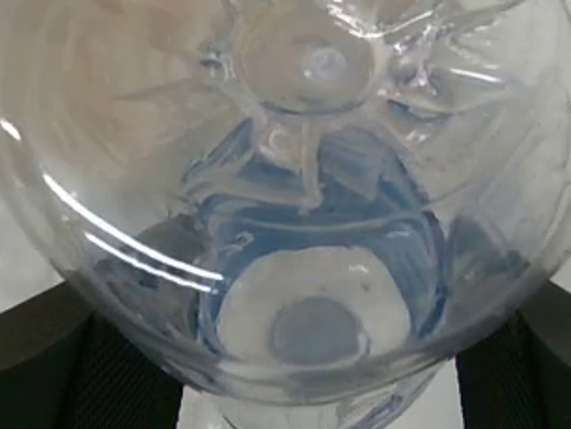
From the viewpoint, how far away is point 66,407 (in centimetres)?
8.4

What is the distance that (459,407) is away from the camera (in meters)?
0.452

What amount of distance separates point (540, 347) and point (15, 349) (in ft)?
0.184

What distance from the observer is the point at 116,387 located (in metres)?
0.101

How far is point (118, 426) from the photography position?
0.334 ft

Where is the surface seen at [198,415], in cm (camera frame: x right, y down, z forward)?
(-5.7, 13.3, 51.2)

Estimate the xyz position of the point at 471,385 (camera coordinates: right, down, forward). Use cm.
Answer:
(3.0, 2.8, 11.9)

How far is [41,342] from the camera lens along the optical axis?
0.278ft

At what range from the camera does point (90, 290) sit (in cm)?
10.4

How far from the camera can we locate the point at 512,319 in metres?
0.093

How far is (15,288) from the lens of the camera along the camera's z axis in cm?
56.6

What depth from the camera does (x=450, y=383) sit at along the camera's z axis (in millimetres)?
454

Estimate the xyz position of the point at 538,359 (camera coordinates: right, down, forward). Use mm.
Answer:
(27, 15, 77)
